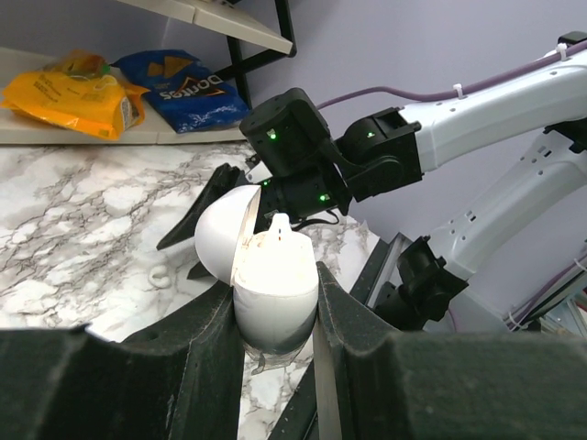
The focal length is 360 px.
Query: Estimate the distance that separates the open charging case at (276, 307) and pixel (537, 160). Tell me briefly.
Result: Somewhere around 42.0 cm.
Query: Tell me the distance from the camera to the open charging case at (276, 307). Tell me briefly.
Result: Close to 9.2 cm.
Query: What is the Euclidean distance between pixel (178, 137) and pixel (4, 327)? Answer in a sentence.
Result: It comes to 43.1 cm.
Query: Is it the case that pixel (537, 160) is closer to the camera than pixel (178, 137)?
Result: Yes
Query: Pixel (570, 148) — depth? Answer in a sentence.
Result: The camera is 37.1 cm from pixel (570, 148).
Query: Guess how far pixel (307, 375) is from the lens. Answer in a sentence.
Result: The depth is 41.9 cm.
